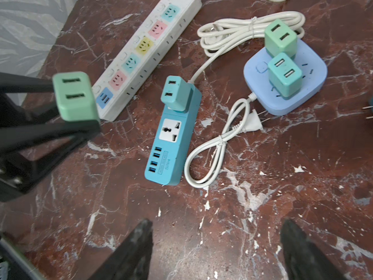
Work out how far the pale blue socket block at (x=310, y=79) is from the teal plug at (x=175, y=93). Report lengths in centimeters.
19.1
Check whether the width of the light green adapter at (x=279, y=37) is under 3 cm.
Nope
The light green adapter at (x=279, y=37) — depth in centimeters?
24.4
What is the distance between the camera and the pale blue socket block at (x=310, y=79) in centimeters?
26.3
